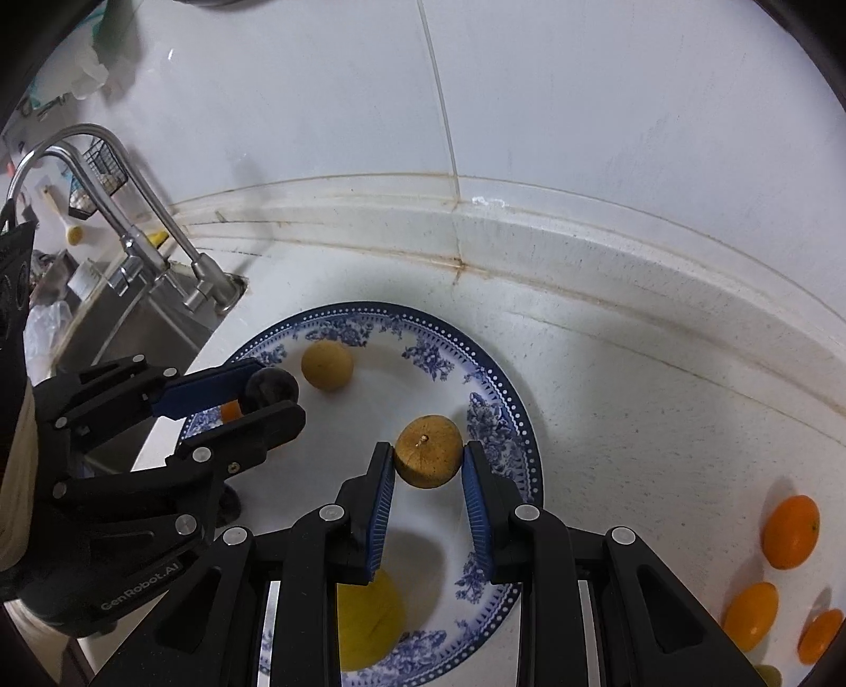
**hey, quick one: if someone slid the small brown fruit at <430, 447> over to the blue-and-white plate at <418, 365>, would it be getting closer to the camera or farther from it?**
Farther

**Does the small brown fruit at <430, 447> come in wider than 4 centimeters? (Y/N)**
N

